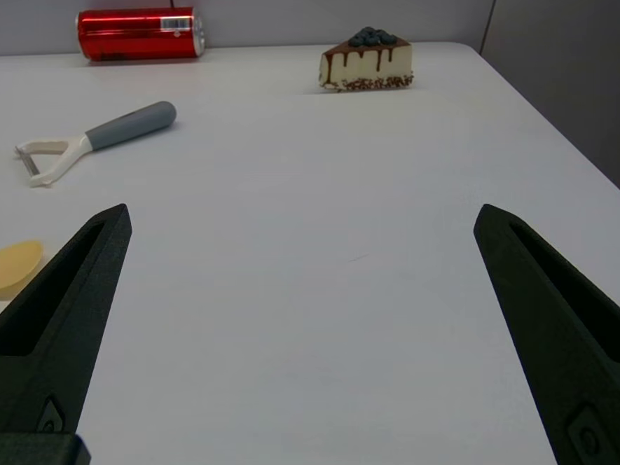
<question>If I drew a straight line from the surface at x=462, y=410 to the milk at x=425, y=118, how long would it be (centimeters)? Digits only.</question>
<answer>milk not found</answer>
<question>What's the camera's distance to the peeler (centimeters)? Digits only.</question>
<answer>37.0</answer>
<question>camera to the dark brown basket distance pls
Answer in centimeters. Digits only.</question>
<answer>not in view</answer>
